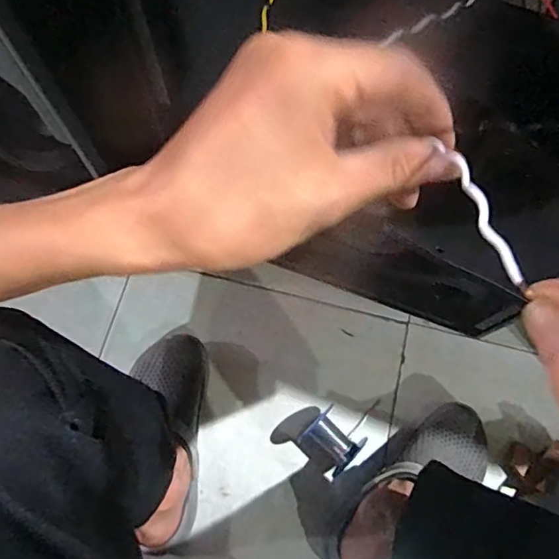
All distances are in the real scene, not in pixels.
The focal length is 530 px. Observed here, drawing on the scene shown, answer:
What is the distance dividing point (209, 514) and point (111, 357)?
24.1 cm

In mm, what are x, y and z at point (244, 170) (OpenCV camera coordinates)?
(-12, -38, 181)

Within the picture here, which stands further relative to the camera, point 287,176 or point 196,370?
point 196,370

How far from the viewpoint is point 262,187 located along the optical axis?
0.596 ft

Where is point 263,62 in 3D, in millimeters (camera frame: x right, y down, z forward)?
(-5, -73, 175)

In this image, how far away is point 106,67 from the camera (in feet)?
1.222

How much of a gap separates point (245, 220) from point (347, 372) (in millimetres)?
566

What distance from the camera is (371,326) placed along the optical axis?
2.418 feet

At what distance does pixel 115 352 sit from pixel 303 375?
25.8cm

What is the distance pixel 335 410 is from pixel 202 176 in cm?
57.1

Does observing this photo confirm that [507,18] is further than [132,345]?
No

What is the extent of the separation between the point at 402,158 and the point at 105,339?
0.603m

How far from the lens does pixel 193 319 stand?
0.733 meters

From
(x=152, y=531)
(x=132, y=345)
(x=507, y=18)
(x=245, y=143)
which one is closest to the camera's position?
(x=245, y=143)

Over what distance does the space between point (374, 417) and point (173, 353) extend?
0.914 feet

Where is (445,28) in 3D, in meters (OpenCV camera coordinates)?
(0.120, -0.183, 0.375)

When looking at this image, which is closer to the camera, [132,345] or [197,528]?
[197,528]

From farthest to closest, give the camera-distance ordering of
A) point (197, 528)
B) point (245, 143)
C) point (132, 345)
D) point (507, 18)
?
1. point (132, 345)
2. point (197, 528)
3. point (507, 18)
4. point (245, 143)

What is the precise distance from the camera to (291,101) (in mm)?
173

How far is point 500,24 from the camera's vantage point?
369 mm

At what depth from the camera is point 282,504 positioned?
67.0 centimetres

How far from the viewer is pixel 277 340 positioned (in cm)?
72.7

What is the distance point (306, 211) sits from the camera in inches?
7.61
